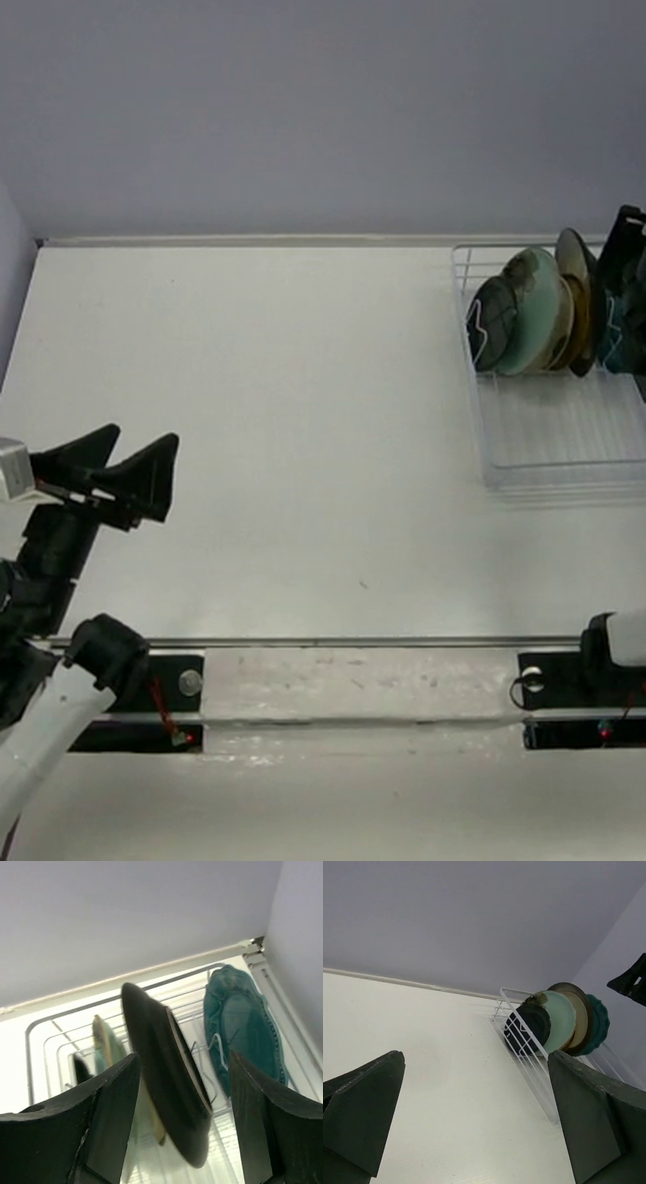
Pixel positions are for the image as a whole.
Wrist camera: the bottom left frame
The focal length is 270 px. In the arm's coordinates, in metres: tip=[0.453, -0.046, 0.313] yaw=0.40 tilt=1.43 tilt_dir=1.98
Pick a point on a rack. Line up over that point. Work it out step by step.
Rack: at (227, 1129)
Going straight down, the gripper lands at: (192, 1094)
Gap right in the picture ≈ 0.037 m
Gap up in the picture ≈ 0.013 m (measured in the arm's xy plane; from this camera angle, the point appears below the landing spot)
Picture right, in the arm's axes = (cos(yaw), sin(yaw)) = (cos(0.40), sin(0.40)) = (0.921, 0.389)
Picture up, in the arm's axes = (-sin(yaw), cos(yaw)) = (-0.389, 0.921)
Move = gap right × picture right + gap up × picture up = 0.037 × (0.921, 0.389) + 0.013 × (-0.389, 0.921) = (0.029, 0.026) m
Goal = tip + move = (0.453, -0.046) + (0.029, 0.026) = (0.482, -0.020) m
Length of the move = √(0.029² + 0.026²) = 0.039 m
Lined up already (within 0.02 m)? 0.039 ≥ 0.02, so no
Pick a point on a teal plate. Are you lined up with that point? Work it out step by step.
Teal plate: at (242, 1029)
Going straight down, the gripper lands at: (192, 1094)
Gap right in the picture ≈ 0.059 m
Gap up in the picture ≈ 0.114 m
Picture right, in the arm's axes = (cos(yaw), sin(yaw)) = (cos(0.40), sin(0.40)) = (0.921, 0.389)
Picture up, in the arm's axes = (-sin(yaw), cos(yaw)) = (-0.389, 0.921)
Move = gap right × picture right + gap up × picture up = 0.059 × (0.921, 0.389) + 0.114 × (-0.389, 0.921) = (0.010, 0.128) m
Goal = tip + move = (0.453, -0.046) + (0.010, 0.128) = (0.463, 0.082) m
Length of the move = √(0.010² + 0.128²) = 0.128 m
Lined up (within 0.02 m)? 0.128 ≥ 0.02, so no
